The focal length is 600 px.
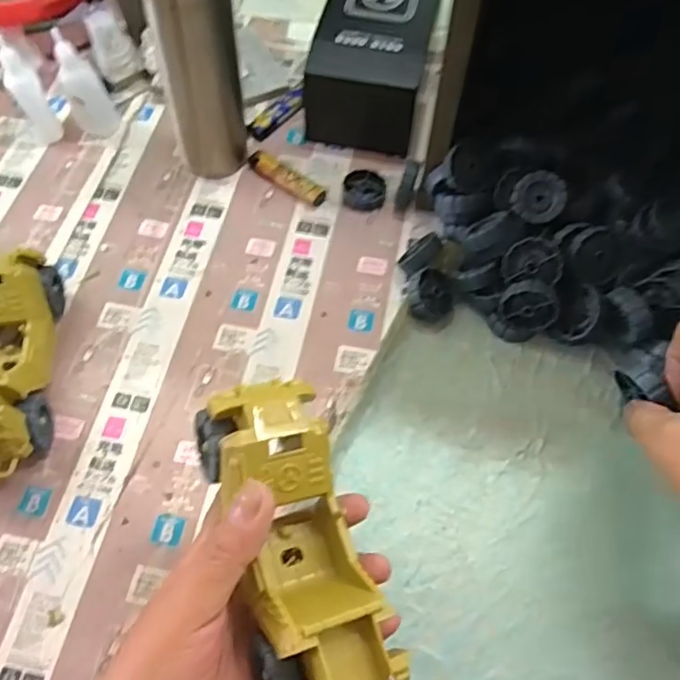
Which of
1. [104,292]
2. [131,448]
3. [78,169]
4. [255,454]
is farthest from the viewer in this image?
[78,169]

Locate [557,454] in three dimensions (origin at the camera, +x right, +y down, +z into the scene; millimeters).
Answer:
(150, 80, 413)

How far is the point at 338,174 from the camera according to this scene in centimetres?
55.6

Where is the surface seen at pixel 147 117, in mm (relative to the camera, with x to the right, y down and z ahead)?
(-187, -214, 593)

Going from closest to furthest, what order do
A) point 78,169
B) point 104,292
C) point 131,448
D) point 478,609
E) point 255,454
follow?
point 255,454 → point 478,609 → point 131,448 → point 104,292 → point 78,169

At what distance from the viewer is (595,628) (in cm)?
35.0

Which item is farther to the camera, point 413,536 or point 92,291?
point 92,291

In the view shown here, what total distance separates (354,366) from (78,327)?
8.64 inches

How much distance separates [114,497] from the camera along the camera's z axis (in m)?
0.395

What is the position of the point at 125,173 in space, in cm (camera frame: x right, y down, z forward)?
(-19.6, -15.1, 55.3)

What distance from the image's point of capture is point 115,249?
50.7 centimetres

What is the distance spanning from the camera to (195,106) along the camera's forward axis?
0.502 m

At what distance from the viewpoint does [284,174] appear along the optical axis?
54.5 centimetres

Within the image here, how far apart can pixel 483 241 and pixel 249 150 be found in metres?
0.248

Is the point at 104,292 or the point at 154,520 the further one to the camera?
the point at 104,292

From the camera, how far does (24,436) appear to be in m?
0.375

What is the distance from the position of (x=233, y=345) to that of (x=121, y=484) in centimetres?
13.2

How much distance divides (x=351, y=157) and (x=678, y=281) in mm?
297

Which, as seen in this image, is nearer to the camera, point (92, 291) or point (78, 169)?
point (92, 291)

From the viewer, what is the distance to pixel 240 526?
0.253m

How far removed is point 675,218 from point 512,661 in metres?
0.317

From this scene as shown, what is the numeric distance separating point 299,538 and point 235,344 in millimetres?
202

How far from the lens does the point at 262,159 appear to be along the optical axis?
21.76 inches
